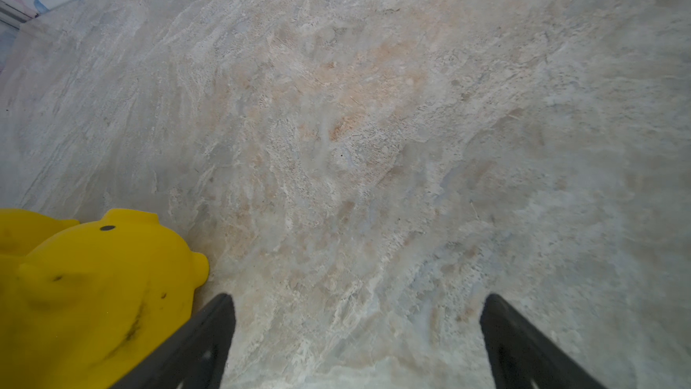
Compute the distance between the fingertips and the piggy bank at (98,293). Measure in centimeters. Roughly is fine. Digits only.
17
